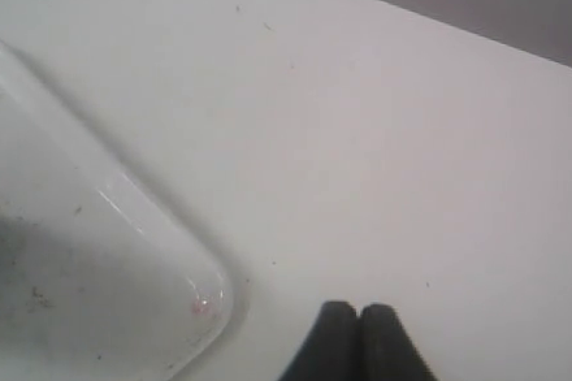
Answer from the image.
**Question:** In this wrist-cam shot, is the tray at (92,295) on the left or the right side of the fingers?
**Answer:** left

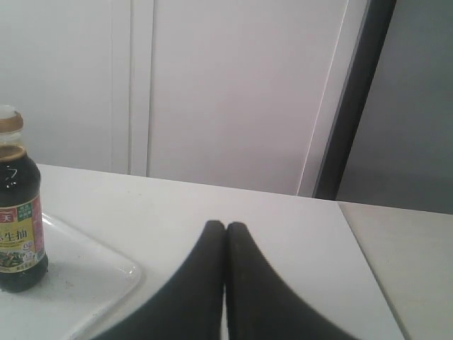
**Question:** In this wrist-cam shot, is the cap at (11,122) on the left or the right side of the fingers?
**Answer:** left

